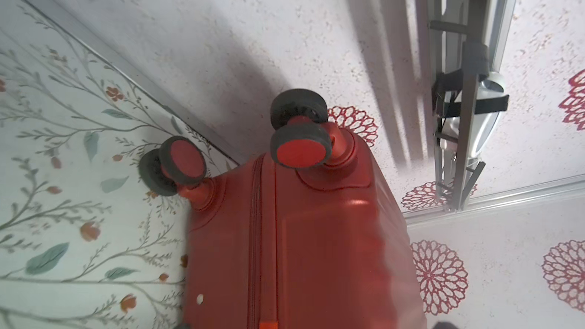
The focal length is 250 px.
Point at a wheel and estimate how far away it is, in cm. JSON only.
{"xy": [297, 102], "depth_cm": 21.6}
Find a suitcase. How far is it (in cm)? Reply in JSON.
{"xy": [302, 309], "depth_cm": 20.8}
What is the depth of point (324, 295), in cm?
20.4
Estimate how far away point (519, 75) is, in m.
0.372
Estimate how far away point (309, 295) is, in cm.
21.0
